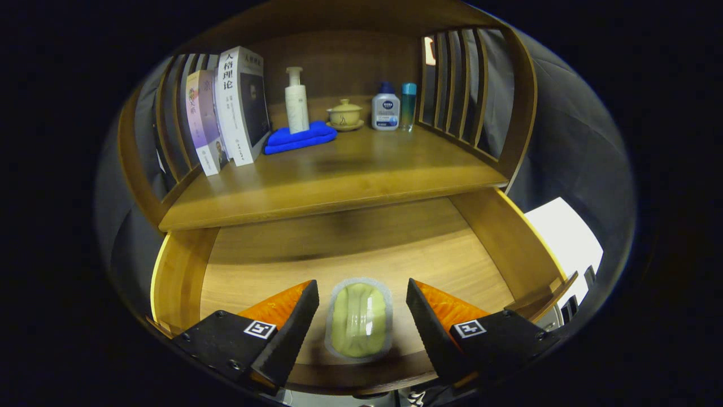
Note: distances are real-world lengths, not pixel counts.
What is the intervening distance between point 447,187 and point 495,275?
181 millimetres

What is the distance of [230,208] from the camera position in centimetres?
16.9

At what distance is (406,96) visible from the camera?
0.331 meters

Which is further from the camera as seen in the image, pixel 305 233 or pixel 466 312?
pixel 305 233

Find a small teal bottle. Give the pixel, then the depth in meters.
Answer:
(408,104), 0.347 meters

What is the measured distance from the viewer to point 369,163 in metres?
0.244

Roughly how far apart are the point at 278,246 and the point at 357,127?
0.317m

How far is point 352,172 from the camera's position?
22.4 centimetres

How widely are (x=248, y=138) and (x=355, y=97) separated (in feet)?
0.966

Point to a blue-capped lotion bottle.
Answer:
(386, 107)

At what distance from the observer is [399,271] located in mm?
235

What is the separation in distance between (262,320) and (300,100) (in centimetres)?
38.8

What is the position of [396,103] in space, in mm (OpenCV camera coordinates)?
(65, -267, 330)

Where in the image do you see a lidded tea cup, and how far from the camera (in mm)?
(344, 115), 333 mm

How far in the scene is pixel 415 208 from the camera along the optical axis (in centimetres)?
32.8

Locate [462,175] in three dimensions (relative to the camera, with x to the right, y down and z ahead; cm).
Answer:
(13.1, -5.6, 22.4)

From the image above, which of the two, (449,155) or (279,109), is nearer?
(449,155)

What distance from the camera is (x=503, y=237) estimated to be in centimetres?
21.8

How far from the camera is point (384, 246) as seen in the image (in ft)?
0.877

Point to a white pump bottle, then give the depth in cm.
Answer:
(297, 101), 28.1 cm

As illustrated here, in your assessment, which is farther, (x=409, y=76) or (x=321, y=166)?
(x=409, y=76)

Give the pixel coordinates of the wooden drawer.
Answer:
(508, 237)

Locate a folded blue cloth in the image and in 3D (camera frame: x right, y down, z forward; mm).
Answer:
(300, 138), at (-118, -150, 293)
